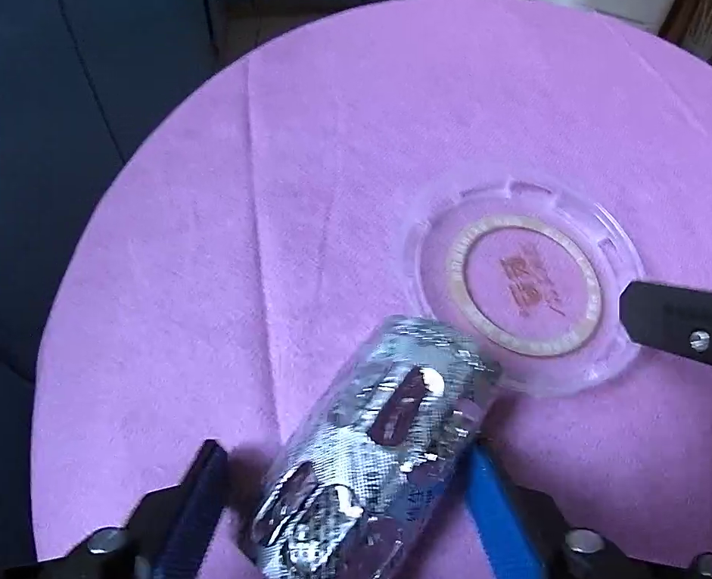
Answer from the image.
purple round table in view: Yes.
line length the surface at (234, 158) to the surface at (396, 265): 8 centimetres.
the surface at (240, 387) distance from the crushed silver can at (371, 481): 5 centimetres.
